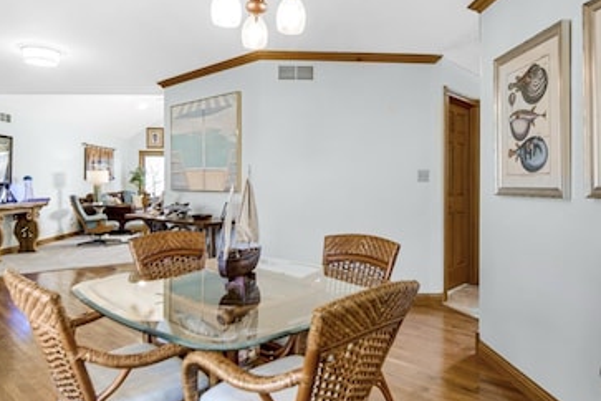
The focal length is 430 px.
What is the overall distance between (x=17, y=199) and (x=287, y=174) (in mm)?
5290

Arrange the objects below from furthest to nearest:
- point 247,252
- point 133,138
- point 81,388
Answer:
1. point 133,138
2. point 247,252
3. point 81,388

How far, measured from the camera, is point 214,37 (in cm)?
366

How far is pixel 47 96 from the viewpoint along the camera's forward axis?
745cm

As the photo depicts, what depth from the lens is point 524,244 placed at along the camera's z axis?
8.16ft

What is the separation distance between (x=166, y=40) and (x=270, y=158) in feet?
4.63

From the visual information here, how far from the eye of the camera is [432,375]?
272 centimetres

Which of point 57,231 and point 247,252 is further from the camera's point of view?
point 57,231

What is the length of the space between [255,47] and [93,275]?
15.0 ft

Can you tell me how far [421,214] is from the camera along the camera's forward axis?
4215 millimetres

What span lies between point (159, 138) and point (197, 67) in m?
6.98

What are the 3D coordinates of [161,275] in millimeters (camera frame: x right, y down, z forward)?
(-809, 432, 2504)

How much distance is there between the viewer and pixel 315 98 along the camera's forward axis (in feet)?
13.7

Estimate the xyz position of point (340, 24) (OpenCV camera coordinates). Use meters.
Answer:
(0.31, -1.40, 3.35)

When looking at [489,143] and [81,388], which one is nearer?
[81,388]

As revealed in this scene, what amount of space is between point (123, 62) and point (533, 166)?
3.93 metres

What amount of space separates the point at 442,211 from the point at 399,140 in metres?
0.82

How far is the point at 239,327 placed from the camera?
1558 mm

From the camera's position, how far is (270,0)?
115 inches

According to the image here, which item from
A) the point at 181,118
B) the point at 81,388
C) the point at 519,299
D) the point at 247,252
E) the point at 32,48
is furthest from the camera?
the point at 181,118

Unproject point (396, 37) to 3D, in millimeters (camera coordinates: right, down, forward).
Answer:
(825, -1410, 3643)

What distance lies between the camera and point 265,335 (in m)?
1.47

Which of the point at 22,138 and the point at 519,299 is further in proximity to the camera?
the point at 22,138
